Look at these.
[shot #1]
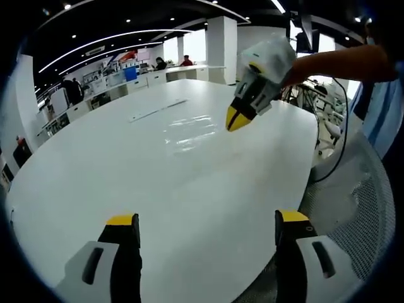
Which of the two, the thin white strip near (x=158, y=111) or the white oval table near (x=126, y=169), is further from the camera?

The thin white strip

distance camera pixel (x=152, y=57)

536cm

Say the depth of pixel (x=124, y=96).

84cm

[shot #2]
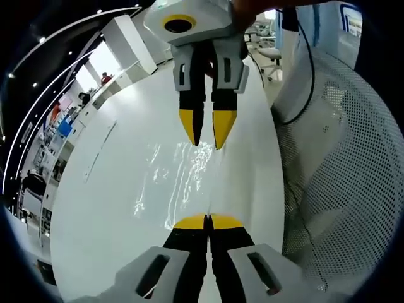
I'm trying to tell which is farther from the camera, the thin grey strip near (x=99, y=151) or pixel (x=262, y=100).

The thin grey strip near (x=99, y=151)

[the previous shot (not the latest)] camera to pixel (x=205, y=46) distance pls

399cm

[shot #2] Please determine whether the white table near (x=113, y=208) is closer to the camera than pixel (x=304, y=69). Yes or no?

No

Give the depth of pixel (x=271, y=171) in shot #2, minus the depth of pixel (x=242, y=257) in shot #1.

5cm

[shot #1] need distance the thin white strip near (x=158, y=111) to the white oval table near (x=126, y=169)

34cm

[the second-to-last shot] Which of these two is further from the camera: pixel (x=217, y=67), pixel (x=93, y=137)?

Pixel (x=217, y=67)

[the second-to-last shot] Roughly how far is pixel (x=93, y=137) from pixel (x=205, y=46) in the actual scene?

538cm

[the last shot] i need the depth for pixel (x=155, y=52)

365cm

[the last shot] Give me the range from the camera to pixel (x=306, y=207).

14cm

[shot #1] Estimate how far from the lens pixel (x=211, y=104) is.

57cm

